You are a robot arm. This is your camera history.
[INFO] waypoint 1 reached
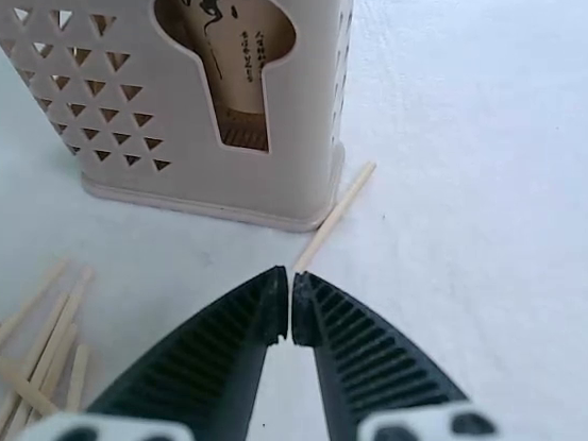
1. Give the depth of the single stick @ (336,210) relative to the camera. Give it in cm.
It's 25.5 cm away.
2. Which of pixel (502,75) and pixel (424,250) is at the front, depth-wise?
Should be pixel (424,250).
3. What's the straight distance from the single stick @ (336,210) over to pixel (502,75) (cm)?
About 16.3 cm.
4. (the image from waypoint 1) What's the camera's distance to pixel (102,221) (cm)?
It's 26.1 cm away.
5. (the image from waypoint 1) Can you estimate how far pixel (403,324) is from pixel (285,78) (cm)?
About 12.5 cm, straight-line.
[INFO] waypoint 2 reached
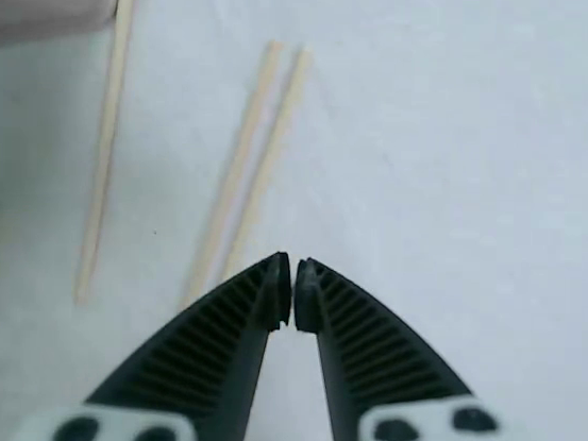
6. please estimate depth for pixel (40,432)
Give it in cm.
It's about 7.5 cm away.
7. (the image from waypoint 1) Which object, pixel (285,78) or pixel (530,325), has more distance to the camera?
Pixel (530,325) is deeper.
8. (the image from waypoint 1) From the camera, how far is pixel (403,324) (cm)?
Roughly 22.2 cm from the viewpoint.
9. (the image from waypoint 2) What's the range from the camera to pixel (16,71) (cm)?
Looks like 21.7 cm.
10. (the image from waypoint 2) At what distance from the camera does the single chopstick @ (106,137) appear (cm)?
Depth: 22.1 cm.
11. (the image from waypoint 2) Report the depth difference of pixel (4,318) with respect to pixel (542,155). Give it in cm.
It's 4.2 cm farther away.
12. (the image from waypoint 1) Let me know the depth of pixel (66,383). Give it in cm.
That's 21.4 cm.
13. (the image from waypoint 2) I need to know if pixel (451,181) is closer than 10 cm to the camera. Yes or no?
no
